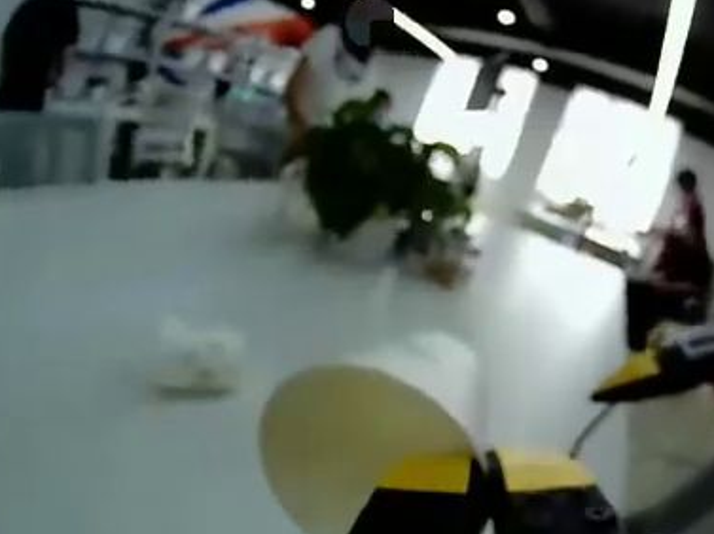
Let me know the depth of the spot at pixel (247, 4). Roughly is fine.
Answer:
The camera is 4.42 m from the spot at pixel (247, 4).
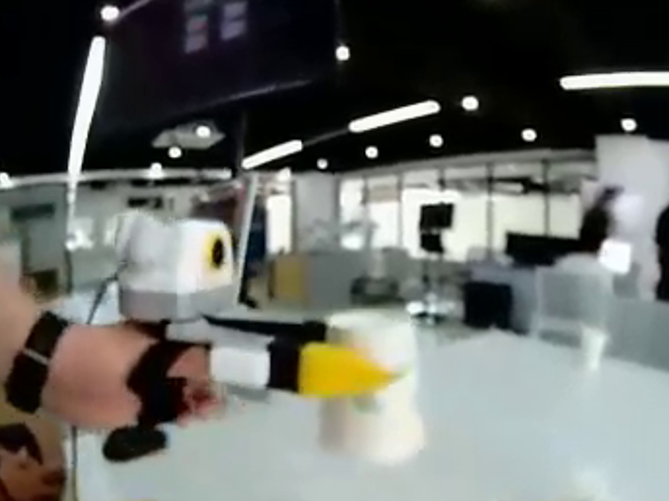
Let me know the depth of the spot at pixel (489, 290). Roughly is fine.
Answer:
The camera is 4.21 m from the spot at pixel (489, 290).
